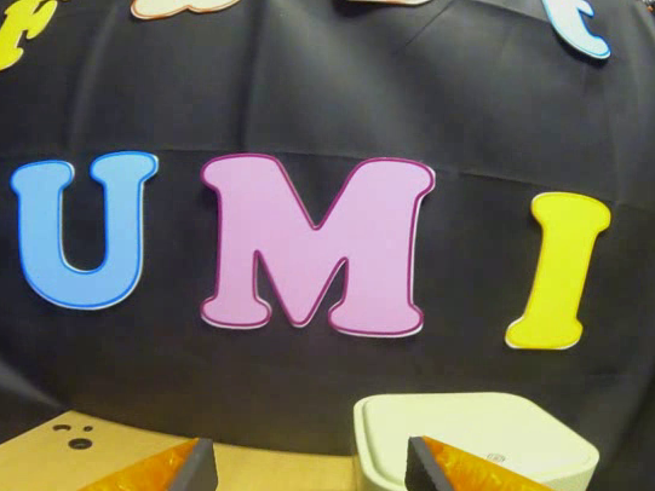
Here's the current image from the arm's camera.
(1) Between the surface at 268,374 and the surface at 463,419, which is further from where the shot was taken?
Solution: The surface at 268,374.
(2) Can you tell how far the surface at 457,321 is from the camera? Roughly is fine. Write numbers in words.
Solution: Fifty-eight centimetres.
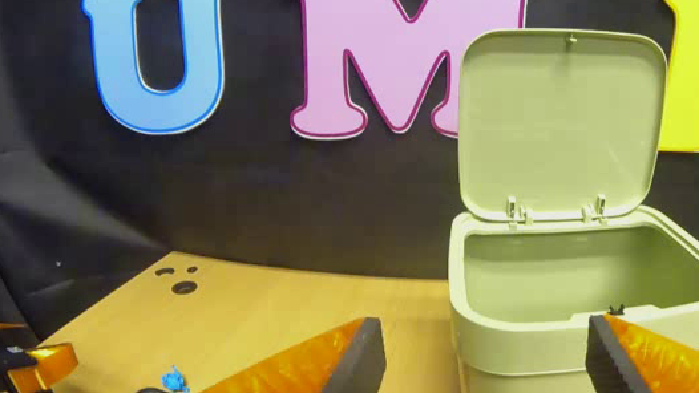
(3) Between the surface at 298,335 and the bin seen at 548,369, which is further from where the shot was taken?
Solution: The surface at 298,335.
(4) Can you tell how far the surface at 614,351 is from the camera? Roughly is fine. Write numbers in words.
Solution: Ten centimetres.
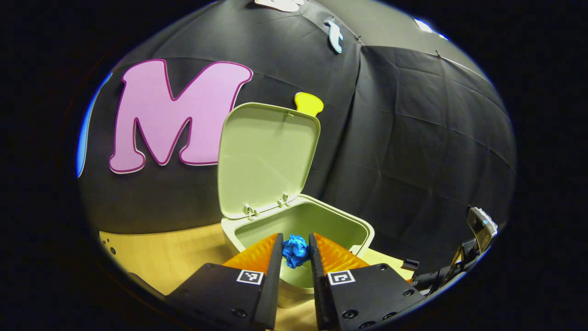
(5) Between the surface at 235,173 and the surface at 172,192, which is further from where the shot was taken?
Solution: The surface at 172,192.
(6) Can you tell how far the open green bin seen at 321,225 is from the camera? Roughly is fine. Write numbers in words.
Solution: Thirty-two centimetres.
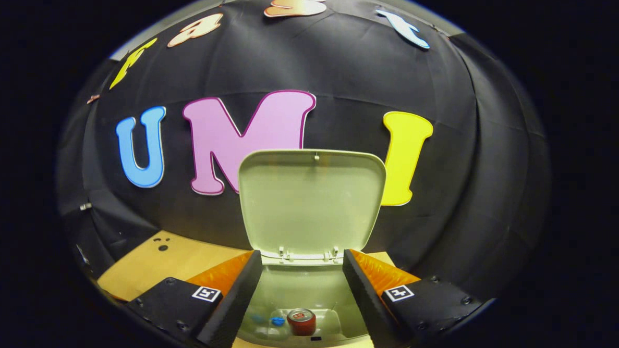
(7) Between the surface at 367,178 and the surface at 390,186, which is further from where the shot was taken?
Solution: The surface at 390,186.
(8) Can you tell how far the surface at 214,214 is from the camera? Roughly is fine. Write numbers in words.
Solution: Forty-seven centimetres.
